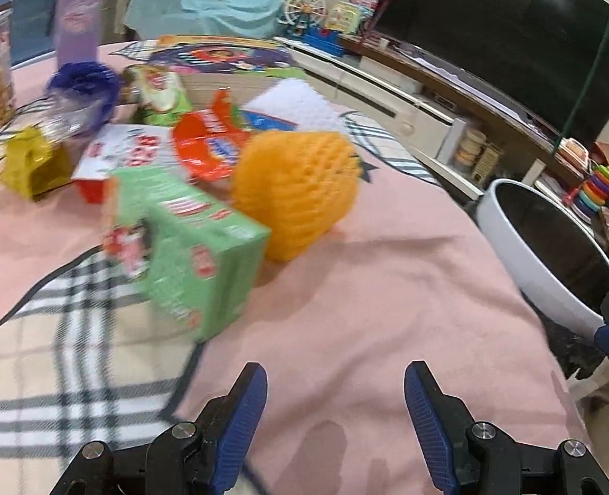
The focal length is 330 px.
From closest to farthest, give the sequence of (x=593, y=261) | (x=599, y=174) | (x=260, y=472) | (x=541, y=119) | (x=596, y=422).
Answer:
1. (x=260, y=472)
2. (x=593, y=261)
3. (x=596, y=422)
4. (x=599, y=174)
5. (x=541, y=119)

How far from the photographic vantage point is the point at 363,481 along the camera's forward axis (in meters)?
0.110

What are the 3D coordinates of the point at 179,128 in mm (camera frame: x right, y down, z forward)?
(-76, -74, 180)

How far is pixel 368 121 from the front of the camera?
386mm

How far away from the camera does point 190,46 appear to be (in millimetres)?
336

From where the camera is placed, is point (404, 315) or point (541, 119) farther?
point (541, 119)

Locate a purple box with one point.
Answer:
[79, 18]

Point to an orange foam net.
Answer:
(296, 193)

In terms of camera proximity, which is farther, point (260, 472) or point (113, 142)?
point (113, 142)

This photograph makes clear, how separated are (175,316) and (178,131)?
0.110 meters

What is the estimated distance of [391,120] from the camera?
1371 mm

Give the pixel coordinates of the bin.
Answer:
(549, 267)

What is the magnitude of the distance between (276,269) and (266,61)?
285 millimetres

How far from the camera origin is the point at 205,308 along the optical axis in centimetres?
12.8

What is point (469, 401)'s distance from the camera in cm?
14.5

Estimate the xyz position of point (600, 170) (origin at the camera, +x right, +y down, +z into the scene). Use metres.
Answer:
(1.079, -0.334, 0.814)

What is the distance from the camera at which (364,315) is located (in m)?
0.174

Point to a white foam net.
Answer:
[290,103]

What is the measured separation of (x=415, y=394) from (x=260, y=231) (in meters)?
0.088

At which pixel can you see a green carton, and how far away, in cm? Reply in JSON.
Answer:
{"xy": [190, 256], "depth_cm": 12.5}

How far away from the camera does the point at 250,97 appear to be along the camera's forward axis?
31.0 cm

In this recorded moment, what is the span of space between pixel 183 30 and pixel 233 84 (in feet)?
5.402

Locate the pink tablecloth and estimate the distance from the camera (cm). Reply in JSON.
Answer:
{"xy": [375, 309], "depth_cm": 17.8}
